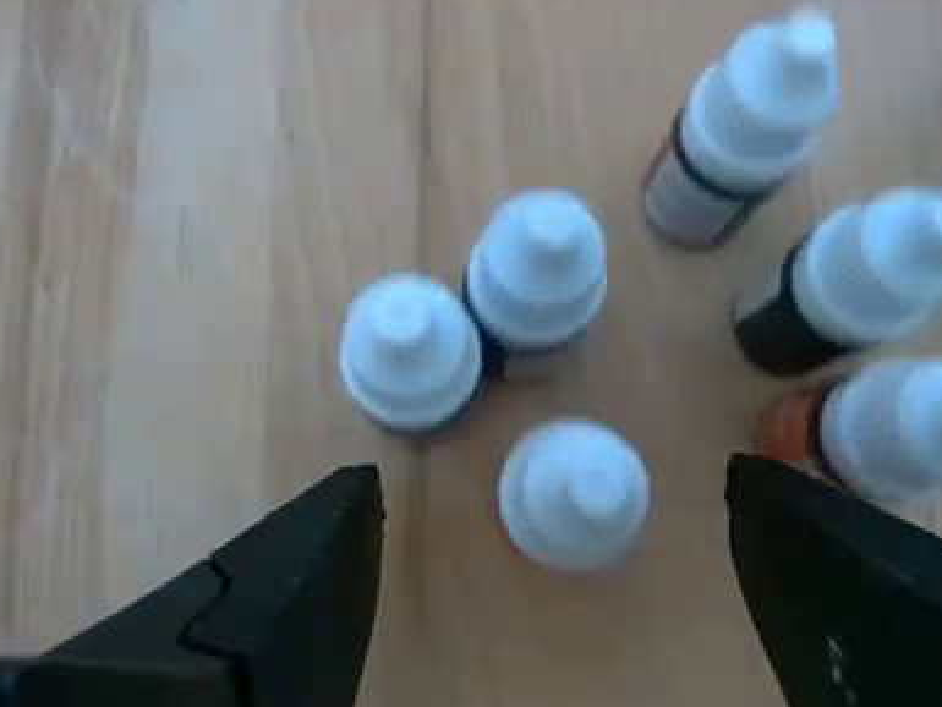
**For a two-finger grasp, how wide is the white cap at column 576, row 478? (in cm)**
Approximately 1.7 centimeters

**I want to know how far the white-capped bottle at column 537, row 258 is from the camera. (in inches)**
Approximately 3.5 inches

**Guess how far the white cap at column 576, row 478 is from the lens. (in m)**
Approximately 0.083 meters

